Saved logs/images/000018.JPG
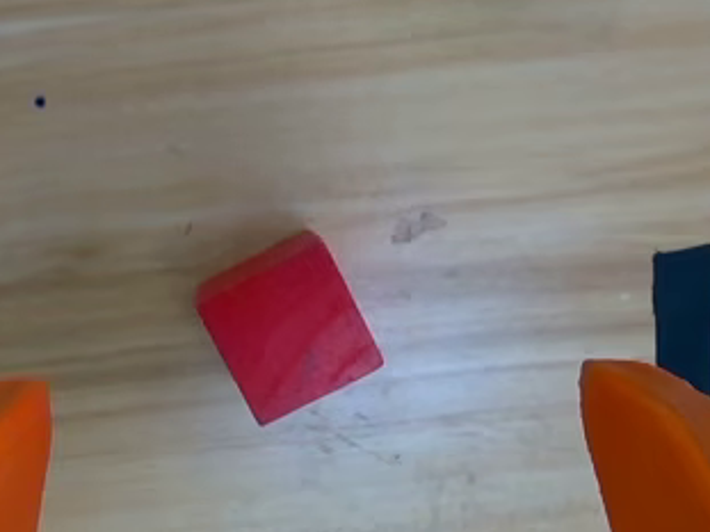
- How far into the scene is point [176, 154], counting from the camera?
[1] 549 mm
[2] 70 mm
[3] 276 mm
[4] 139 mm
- 3
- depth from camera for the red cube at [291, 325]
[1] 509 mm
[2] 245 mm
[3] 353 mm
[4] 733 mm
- 2
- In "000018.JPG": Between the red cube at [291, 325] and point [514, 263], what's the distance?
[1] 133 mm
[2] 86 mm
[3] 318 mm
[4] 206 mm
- 2
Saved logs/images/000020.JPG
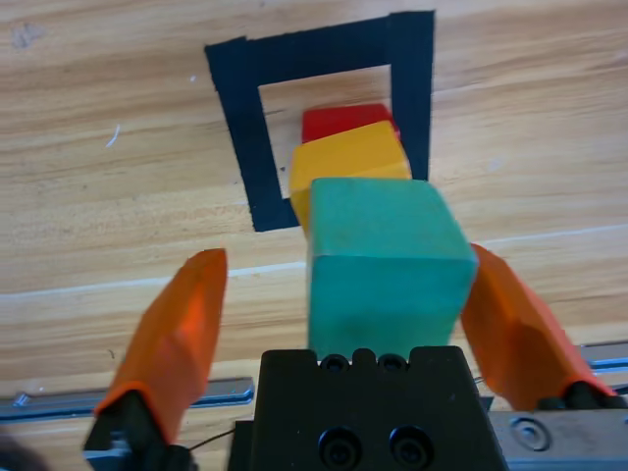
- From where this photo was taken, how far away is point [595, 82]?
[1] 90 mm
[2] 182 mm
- 2
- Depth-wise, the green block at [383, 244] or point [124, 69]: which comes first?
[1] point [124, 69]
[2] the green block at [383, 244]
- 2
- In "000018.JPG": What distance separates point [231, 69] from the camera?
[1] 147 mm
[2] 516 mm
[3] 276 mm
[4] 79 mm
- 3
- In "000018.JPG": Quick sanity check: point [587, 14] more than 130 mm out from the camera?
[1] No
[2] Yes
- 2
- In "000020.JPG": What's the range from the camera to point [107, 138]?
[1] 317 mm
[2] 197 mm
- 2
